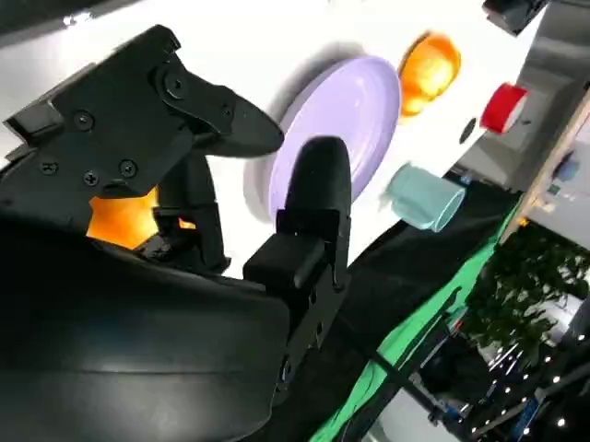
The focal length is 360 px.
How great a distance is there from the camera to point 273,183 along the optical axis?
1.062 feet

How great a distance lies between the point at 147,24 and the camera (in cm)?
19.1

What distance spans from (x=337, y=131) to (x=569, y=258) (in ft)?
12.12

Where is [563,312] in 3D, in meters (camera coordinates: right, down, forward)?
(2.735, 0.898, 3.640)

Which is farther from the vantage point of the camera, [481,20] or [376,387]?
[376,387]

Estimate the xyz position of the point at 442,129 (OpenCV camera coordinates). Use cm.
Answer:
(24.6, -16.1, 60.3)

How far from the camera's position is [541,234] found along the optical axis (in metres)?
3.16

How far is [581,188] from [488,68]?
2.00 meters

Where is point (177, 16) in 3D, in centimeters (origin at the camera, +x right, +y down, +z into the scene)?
(-6.6, -11.7, 20.0)

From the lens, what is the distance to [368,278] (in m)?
1.06

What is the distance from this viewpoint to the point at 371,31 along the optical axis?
0.33m

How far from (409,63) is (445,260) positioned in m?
0.77

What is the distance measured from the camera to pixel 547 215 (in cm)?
238.8

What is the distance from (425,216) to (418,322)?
590 mm

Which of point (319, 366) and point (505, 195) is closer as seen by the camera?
point (319, 366)

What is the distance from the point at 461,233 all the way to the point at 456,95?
61.2cm

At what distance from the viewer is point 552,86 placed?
1.71m

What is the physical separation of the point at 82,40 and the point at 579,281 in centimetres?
421.8

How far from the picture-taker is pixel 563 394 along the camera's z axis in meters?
4.24

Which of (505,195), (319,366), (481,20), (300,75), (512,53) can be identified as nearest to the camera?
(300,75)

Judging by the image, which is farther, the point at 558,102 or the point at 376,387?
the point at 558,102

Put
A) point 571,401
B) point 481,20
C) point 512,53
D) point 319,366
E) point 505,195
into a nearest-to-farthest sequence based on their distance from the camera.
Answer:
1. point 481,20
2. point 512,53
3. point 319,366
4. point 505,195
5. point 571,401

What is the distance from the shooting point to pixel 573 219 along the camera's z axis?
2290 mm
